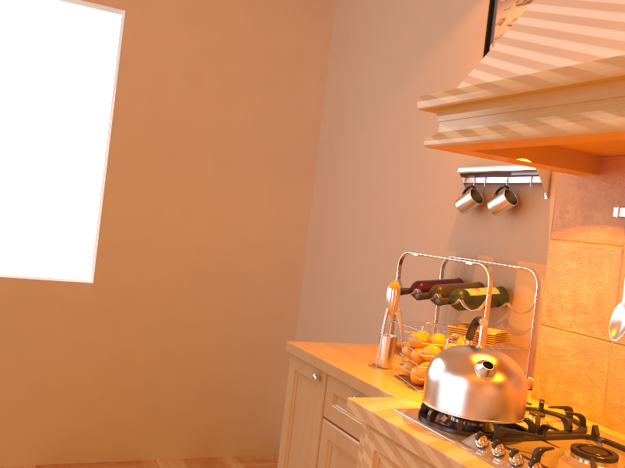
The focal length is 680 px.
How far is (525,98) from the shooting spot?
1.44m

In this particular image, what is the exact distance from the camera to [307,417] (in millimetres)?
2362

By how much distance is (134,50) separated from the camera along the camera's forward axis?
3361 mm

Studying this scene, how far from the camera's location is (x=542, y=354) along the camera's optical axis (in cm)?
202

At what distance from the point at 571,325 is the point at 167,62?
2.39 metres

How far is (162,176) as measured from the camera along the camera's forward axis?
11.4 feet

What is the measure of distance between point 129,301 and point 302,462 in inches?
57.5

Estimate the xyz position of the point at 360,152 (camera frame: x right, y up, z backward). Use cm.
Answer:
(24, 41, -341)

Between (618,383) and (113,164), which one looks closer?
(618,383)

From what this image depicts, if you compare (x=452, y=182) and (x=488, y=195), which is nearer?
(x=488, y=195)

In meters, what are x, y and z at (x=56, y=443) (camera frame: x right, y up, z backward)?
(-1.25, -1.02, -3.32)

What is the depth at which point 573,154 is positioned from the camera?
185cm

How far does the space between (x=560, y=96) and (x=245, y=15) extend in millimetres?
2554

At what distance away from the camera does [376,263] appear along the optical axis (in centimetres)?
317

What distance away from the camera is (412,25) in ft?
10.1

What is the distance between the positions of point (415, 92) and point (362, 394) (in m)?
1.51

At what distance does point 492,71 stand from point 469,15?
123 cm

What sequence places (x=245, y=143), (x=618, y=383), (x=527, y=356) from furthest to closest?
(x=245, y=143), (x=527, y=356), (x=618, y=383)

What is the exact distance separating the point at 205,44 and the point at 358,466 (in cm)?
245

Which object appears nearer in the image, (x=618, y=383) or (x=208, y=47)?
(x=618, y=383)

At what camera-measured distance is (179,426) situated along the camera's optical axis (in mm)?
3593

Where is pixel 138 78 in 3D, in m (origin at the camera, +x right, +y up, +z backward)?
(-0.87, 0.78, -3.38)

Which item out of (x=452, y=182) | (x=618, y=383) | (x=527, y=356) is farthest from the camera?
(x=452, y=182)
